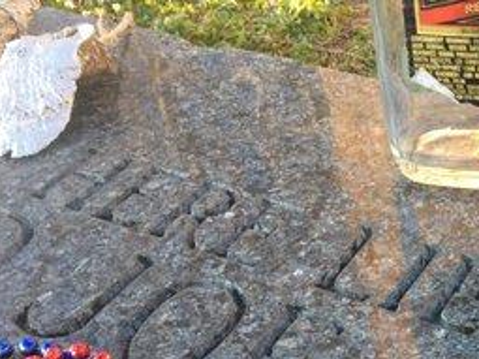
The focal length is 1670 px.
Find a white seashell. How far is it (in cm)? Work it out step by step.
Location: (34, 91)
Edges: (0, 155), (68, 27)
Span in pixels = sqrt((68 - 0)^2 + (155 - 27)^2) = 145 px
Real span: about 6.8 cm
Distance = focal length * real span / span in pixels = 1670 * 6.8 / 145 = 78.3 cm
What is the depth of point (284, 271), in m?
0.722
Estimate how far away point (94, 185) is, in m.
0.770
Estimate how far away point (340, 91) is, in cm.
82.2
